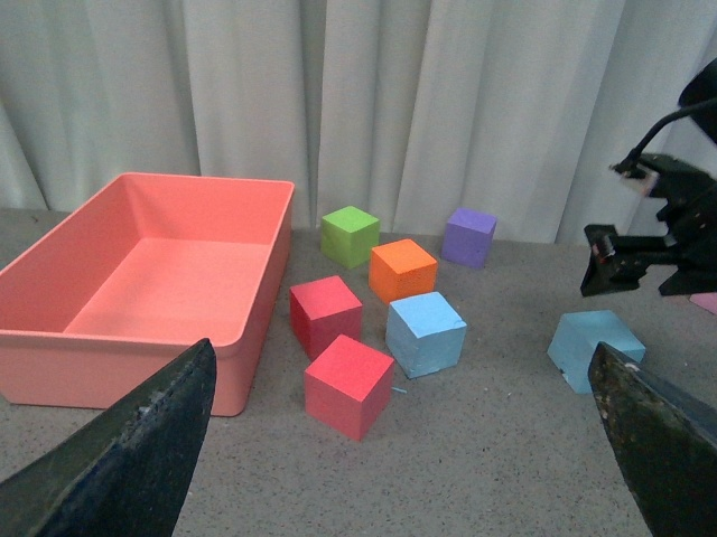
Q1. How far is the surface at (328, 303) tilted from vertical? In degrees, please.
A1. 90°

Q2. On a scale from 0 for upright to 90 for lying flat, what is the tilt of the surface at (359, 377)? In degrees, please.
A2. 89°

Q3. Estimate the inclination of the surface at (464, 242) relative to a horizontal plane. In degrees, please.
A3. 89°

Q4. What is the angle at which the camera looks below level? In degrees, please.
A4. 33°

